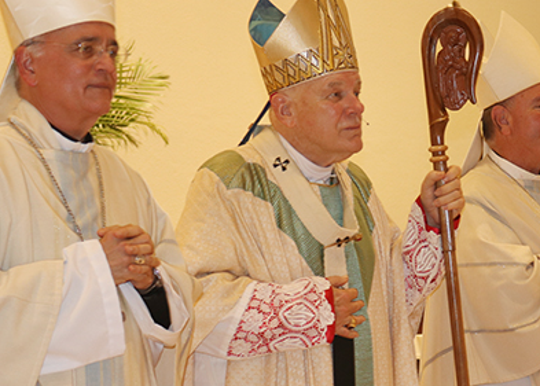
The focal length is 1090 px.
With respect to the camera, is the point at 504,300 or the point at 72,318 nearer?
the point at 72,318

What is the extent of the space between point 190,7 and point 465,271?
491 cm

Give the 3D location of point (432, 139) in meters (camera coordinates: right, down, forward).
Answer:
(0.47, -0.16, 3.14)

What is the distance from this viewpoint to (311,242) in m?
3.05

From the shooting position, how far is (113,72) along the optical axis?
2.58 meters

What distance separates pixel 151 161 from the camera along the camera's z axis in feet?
26.1

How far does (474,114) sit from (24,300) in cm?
769

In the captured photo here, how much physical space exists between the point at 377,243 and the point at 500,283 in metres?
0.58

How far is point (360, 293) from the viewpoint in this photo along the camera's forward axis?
122 inches

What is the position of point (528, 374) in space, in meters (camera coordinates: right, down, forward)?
(0.86, 0.60, 3.56)

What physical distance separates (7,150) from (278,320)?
0.79 metres

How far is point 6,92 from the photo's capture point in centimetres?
261

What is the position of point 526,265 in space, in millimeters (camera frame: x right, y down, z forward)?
(853, 242, 3570)

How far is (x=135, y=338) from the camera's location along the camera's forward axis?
2.52m

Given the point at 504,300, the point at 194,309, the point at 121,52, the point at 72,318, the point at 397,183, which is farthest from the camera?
the point at 397,183

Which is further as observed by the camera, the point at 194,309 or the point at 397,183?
the point at 397,183

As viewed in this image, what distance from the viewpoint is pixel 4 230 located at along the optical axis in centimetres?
240

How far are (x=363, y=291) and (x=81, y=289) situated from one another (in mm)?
1025

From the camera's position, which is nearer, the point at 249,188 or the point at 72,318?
the point at 72,318

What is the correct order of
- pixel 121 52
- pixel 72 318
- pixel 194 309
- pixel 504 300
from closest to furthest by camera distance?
pixel 72 318
pixel 194 309
pixel 504 300
pixel 121 52

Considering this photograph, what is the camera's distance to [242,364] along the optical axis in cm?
291

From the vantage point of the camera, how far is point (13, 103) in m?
2.62

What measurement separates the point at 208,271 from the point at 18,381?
2.41 ft
